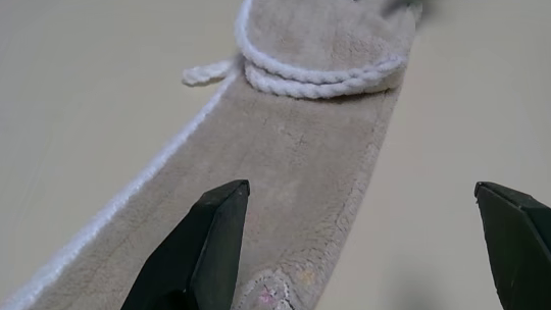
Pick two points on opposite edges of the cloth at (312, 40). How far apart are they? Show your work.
Real span ~ 12.4 cm
Endpoints: (236, 26), (406, 59)
Span in the image = sqrt((406 - 236)**2 + (59 - 26)**2) = 173 px
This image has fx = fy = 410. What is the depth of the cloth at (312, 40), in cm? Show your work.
Distance = focal length * real span / span in the image = 410 * 12.4 / 173 = 29.4 cm
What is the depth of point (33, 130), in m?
0.280
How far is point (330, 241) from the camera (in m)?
0.193
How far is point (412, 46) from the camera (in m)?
0.318
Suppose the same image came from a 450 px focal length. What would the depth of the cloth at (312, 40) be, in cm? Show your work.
Distance = focal length * real span / span in the image = 450 * 12.4 / 173 = 32.3 cm
